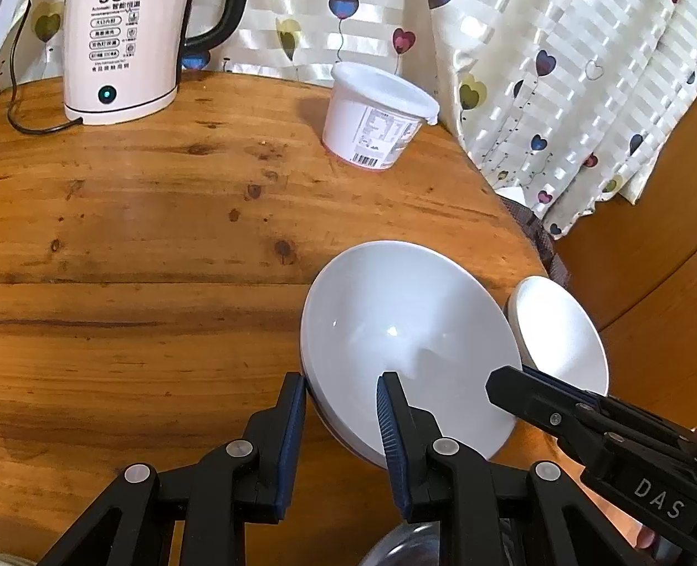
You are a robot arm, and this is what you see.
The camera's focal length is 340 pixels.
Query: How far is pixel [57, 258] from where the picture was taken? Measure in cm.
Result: approx. 16.9 cm
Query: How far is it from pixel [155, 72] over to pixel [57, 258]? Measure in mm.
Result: approx. 222 mm
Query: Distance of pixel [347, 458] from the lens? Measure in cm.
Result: approx. 17.2 cm
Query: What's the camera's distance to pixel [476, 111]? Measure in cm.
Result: approx. 58.0 cm
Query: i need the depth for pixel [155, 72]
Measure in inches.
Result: approx. 10.3 in
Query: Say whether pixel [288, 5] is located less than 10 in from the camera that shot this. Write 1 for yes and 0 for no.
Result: 0
